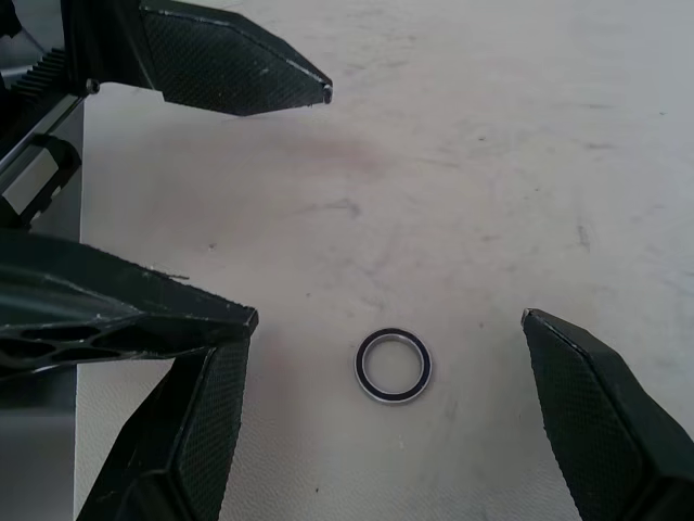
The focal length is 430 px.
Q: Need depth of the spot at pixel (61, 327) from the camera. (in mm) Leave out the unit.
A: 64
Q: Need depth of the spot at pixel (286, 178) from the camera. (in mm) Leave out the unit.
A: 147
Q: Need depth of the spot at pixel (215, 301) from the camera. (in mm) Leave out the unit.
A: 78
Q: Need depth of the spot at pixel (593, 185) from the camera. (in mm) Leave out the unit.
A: 138
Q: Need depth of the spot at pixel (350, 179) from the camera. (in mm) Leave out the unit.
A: 146
